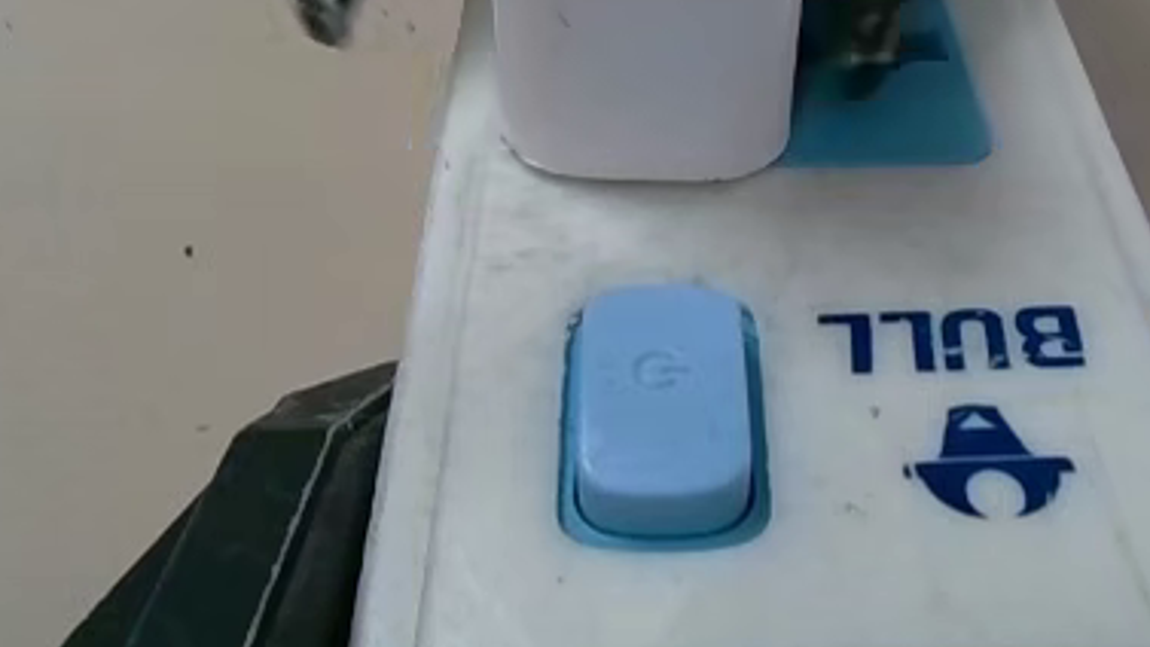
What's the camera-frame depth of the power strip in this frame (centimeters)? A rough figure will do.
7

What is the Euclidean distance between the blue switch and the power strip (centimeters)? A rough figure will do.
1

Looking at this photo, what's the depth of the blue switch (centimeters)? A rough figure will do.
7

